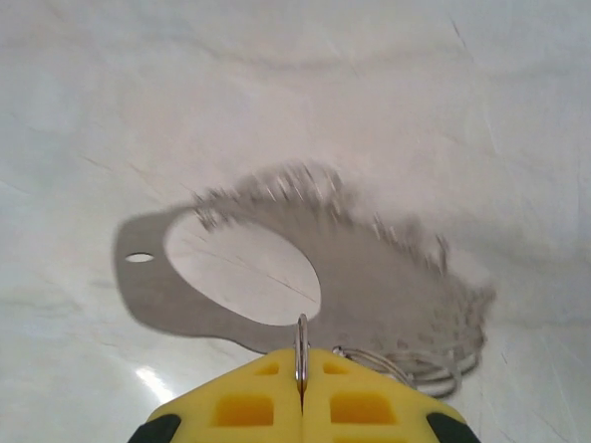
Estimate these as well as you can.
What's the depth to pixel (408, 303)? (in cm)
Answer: I'd say 20.9cm.
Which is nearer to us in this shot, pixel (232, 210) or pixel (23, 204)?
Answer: It looks like pixel (232, 210) is nearer.
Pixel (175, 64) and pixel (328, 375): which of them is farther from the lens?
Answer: Pixel (175, 64) is further away.
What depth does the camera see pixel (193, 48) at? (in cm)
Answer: Close to 30.6cm.
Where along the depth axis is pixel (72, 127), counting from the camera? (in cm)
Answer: About 31.5cm from the camera.
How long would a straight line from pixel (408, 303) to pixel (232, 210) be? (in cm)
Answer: It comes to 12.1cm.
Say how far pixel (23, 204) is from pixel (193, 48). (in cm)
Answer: Approximately 18.1cm.
